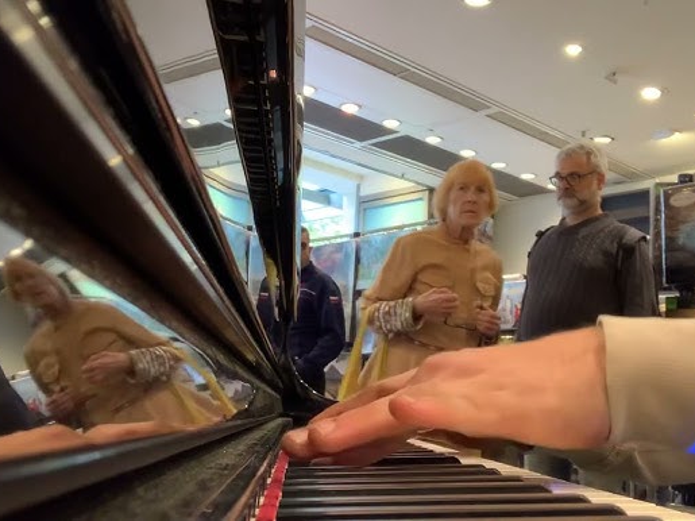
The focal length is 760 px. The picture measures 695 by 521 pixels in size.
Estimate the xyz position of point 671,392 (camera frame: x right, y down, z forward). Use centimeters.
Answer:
(21, 9, 50)

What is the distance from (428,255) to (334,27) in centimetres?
266

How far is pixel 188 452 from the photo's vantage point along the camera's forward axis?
0.52 meters

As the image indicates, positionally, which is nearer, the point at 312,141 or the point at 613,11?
the point at 613,11

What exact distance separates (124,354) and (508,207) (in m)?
7.85

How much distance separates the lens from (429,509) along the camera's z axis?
1.52ft

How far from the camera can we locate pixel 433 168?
7.06 meters

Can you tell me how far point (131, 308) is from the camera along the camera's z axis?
0.41 m

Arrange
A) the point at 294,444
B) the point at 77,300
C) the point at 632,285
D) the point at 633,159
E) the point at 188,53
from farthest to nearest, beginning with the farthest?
the point at 633,159 → the point at 632,285 → the point at 294,444 → the point at 188,53 → the point at 77,300

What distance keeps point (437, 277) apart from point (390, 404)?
1527 mm

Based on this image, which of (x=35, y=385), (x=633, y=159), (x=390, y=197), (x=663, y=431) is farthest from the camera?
(x=390, y=197)

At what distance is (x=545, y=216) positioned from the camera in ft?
25.1

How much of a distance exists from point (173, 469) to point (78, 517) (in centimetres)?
16

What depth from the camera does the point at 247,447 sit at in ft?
2.10

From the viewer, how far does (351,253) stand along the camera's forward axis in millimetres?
6025

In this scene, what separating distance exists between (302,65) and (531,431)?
0.42 m

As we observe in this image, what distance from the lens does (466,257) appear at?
2.12m

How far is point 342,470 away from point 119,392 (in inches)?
14.4

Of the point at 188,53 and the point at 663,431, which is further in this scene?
the point at 663,431

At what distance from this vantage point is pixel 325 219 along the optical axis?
27.9 feet

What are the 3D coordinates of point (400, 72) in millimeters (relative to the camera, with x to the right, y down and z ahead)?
(344, -1230, 4978)

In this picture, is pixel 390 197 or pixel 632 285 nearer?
pixel 632 285

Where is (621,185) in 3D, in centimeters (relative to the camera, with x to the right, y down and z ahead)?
(254, -69, 709)
